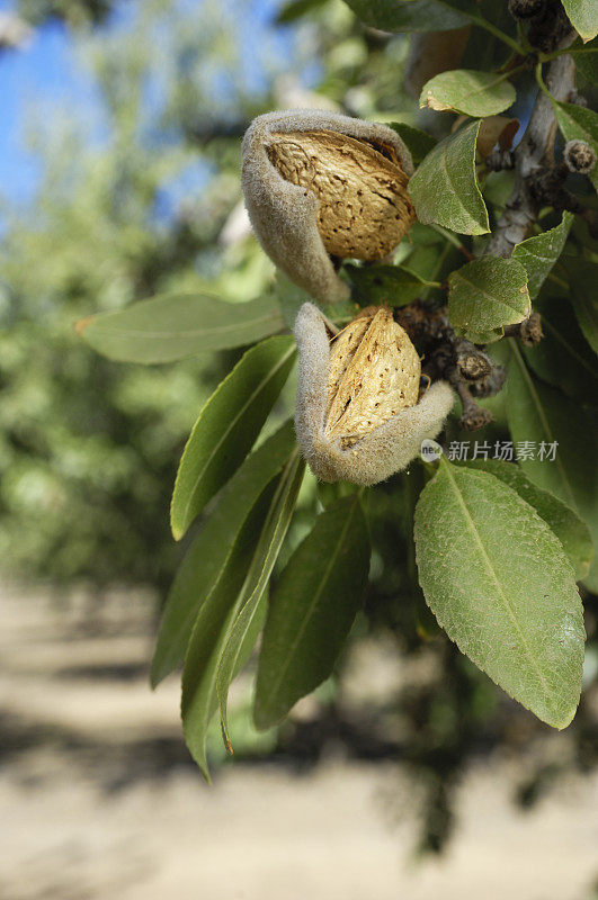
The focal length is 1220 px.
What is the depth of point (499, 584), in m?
0.231
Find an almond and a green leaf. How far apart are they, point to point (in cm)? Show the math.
Almond: at (348, 189), depth ≈ 24.1 cm
Green leaf: at (257, 584), depth ≈ 22.8 cm
Difference across the image ≈ 7.9 cm
Depth difference = 24.1 − 22.8 = 1.3 cm
Total distance = √(difference across the image² + depth difference²) = √(7.9² + 1.3²) = 8.0 cm
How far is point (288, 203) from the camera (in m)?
0.233
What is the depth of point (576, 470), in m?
0.292
